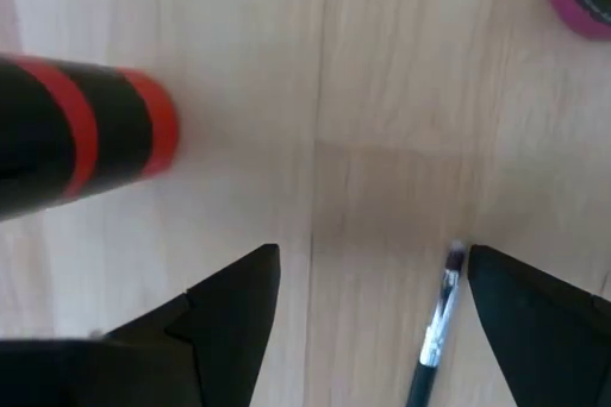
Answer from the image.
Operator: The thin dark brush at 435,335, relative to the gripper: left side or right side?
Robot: right
